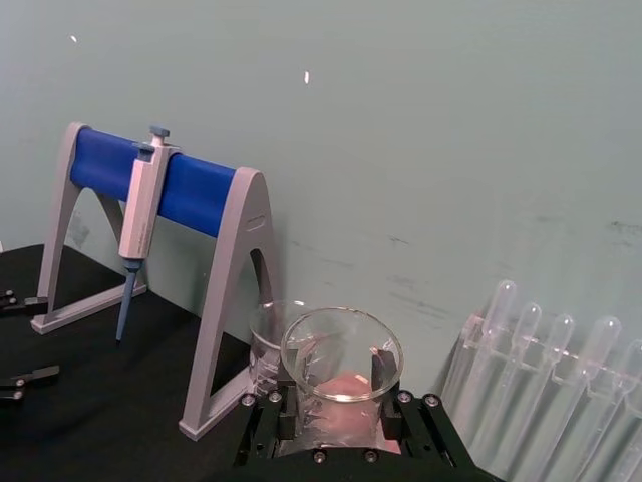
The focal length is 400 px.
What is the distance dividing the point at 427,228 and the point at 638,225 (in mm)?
160

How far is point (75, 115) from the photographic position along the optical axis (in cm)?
64.6

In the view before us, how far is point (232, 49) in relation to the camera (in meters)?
0.446

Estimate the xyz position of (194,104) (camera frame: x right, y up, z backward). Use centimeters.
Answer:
(-15.8, 17.3, -50.0)

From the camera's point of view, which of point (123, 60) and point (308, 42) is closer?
point (308, 42)

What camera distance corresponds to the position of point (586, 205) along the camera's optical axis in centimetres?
30.7

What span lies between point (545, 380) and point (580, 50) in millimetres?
274

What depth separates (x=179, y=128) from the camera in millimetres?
525

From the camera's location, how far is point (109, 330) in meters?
0.547

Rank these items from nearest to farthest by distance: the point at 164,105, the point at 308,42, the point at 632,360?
the point at 632,360 < the point at 308,42 < the point at 164,105

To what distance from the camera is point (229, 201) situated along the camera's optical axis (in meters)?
0.367

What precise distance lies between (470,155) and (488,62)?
0.074 metres

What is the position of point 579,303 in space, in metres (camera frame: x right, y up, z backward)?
(0.218, -0.052, -0.327)

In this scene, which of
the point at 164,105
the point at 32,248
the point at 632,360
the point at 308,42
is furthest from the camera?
the point at 32,248

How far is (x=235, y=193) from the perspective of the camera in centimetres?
36.4

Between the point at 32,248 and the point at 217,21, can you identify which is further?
the point at 32,248

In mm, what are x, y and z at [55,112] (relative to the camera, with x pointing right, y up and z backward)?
(-453, 221, -675)

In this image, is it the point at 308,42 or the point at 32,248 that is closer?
the point at 308,42

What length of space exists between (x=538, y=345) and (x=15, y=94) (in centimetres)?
92.2

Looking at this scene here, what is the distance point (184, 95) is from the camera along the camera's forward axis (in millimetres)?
505

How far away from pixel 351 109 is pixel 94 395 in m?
0.418

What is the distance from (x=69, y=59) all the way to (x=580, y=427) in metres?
0.813

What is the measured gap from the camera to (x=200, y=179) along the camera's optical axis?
0.394 metres
